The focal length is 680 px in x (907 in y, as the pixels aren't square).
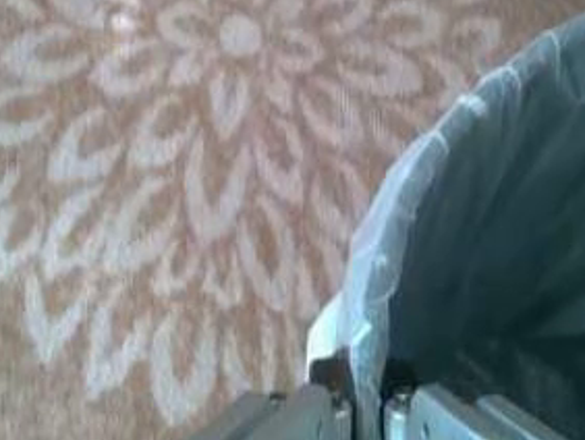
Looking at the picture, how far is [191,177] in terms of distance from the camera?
1.700 feet

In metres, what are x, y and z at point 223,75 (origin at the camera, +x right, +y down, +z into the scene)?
(-0.056, -0.090, 0.550)

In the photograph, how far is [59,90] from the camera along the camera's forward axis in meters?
0.532

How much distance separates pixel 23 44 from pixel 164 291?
0.645ft

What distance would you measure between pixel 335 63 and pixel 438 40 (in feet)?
0.317

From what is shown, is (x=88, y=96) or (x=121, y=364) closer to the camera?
(x=121, y=364)

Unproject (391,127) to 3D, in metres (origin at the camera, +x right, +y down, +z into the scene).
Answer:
(0.081, -0.058, 0.548)

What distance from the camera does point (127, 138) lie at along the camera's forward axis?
52.4cm

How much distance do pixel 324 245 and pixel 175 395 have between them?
5.29 inches

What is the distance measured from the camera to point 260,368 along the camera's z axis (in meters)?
0.479

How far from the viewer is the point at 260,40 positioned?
56.4 cm

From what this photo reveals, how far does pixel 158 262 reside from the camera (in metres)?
0.495

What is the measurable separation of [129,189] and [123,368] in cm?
10.1

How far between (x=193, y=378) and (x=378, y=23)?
0.906 feet

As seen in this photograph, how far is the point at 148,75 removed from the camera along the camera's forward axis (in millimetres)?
543

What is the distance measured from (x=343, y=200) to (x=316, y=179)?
25 millimetres

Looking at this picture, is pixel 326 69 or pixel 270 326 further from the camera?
pixel 326 69

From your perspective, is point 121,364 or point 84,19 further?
point 84,19

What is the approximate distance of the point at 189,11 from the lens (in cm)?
56.8

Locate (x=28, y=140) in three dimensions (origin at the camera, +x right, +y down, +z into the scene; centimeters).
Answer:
(-19.9, -4.6, 51.6)

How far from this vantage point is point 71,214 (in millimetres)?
500
